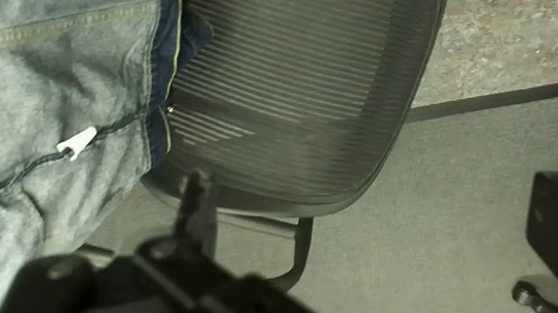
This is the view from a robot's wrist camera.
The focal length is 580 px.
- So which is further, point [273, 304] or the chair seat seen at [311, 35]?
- the chair seat seen at [311, 35]
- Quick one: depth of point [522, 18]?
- about 129.3cm
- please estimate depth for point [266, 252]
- about 137.7cm
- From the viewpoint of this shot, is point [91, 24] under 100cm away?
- yes
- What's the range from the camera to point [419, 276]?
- about 157.5cm
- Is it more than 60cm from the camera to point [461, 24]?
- yes
